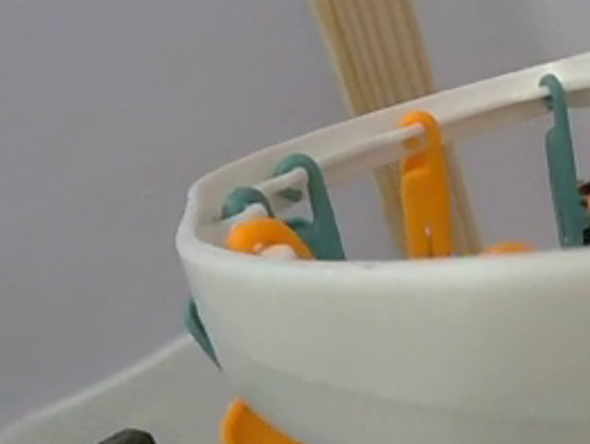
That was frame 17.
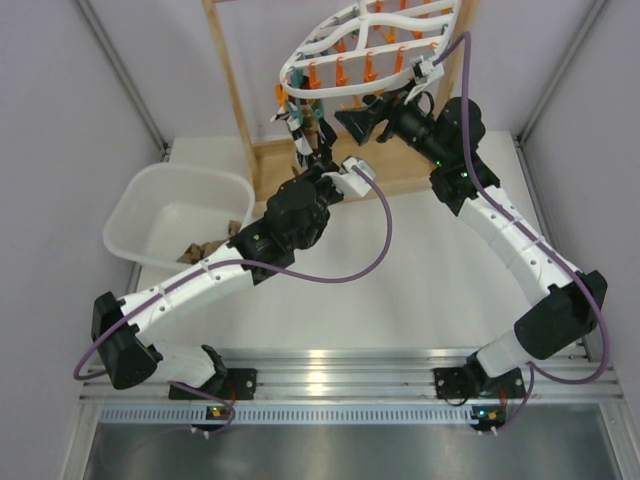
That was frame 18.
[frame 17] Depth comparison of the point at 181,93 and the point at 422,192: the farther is the point at 181,93.
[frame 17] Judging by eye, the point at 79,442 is 77.0 cm from the camera.
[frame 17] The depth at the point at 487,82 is 31.0 cm.
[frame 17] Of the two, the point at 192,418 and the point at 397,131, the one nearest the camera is the point at 397,131.
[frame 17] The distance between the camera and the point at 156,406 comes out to 78.5 cm.
